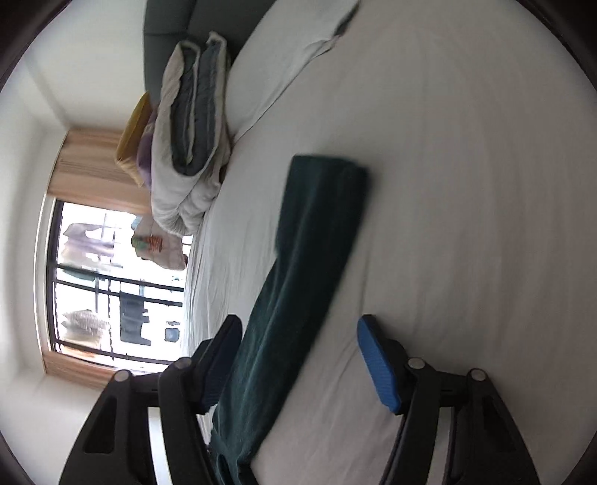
camera depth of point 306,106 - 26.4 cm
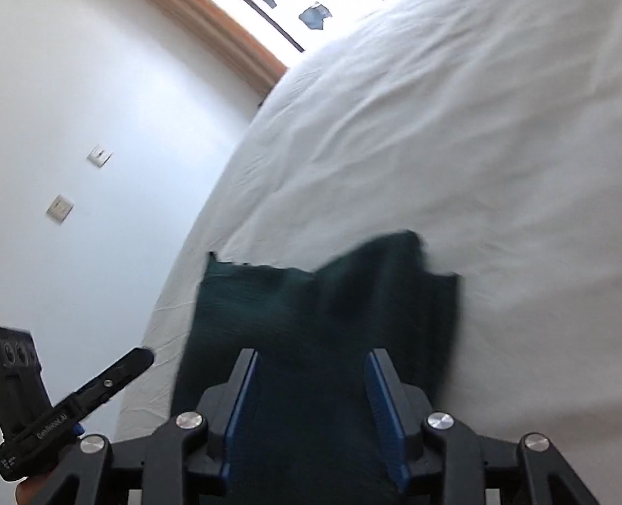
camera depth of point 458,357 - 19.2 cm
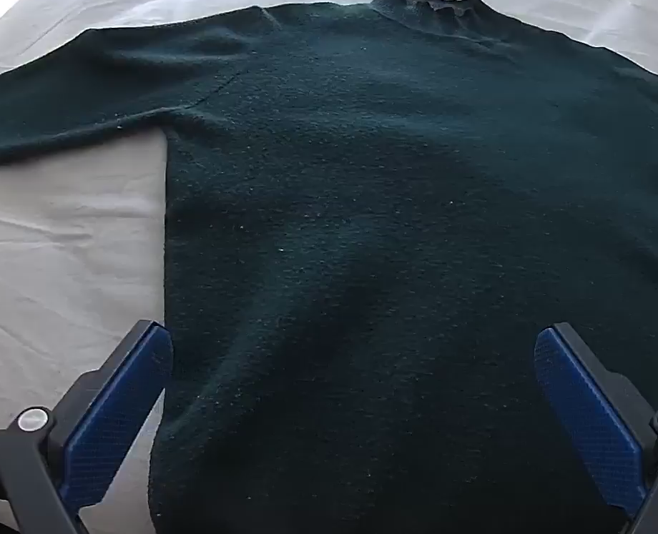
camera depth of point 562,176 - 25.2 cm
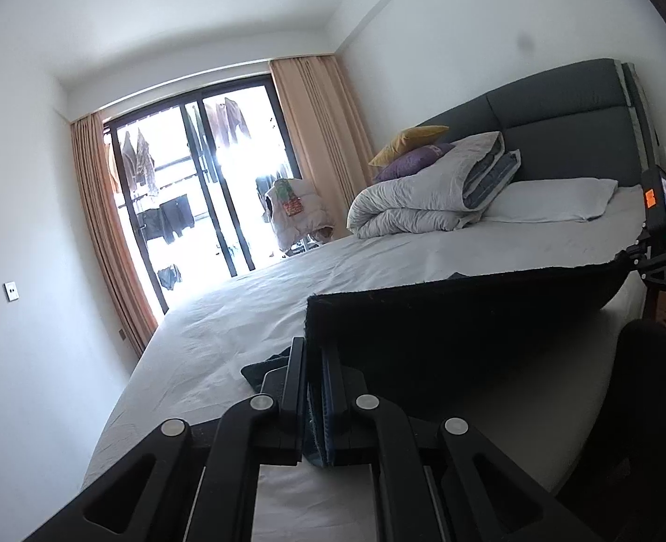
camera depth of point 482,199 - 119.7 cm
